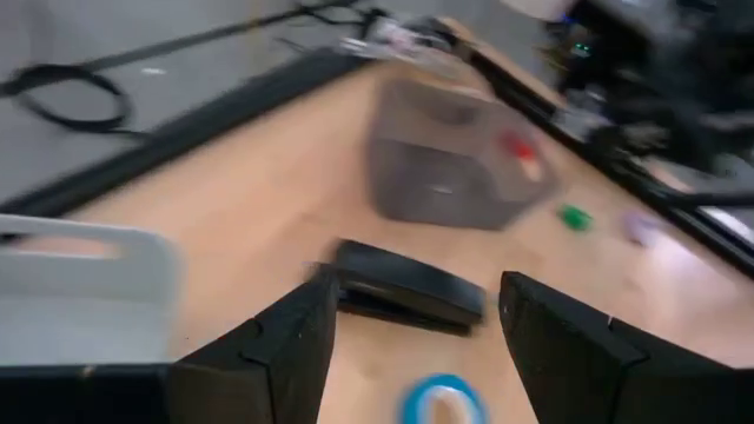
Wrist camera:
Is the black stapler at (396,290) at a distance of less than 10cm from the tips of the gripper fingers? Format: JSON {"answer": false}
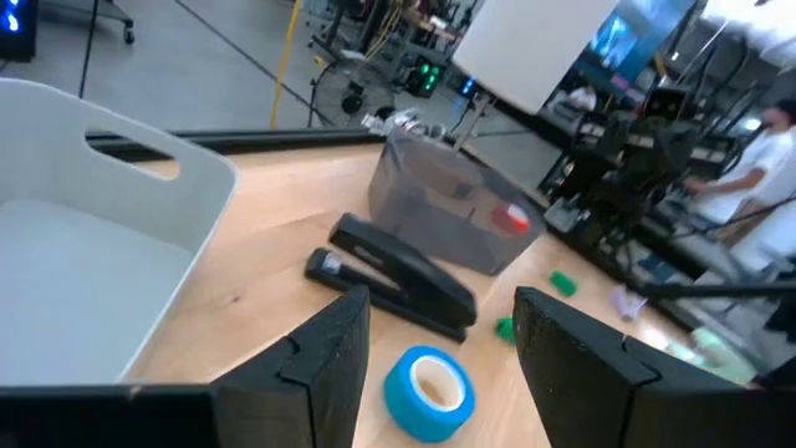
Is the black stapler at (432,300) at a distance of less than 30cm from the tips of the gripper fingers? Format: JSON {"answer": true}
